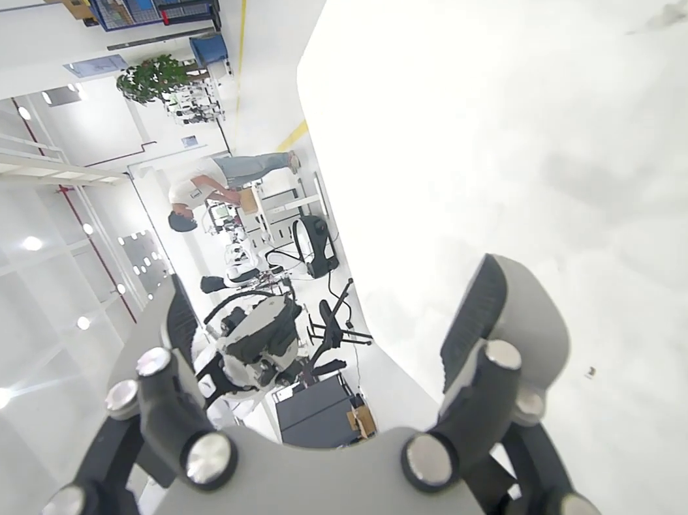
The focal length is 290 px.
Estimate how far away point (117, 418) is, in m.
0.074
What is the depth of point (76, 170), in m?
5.203
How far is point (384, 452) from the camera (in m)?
0.061
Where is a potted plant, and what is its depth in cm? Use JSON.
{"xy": [143, 82], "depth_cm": 458.6}
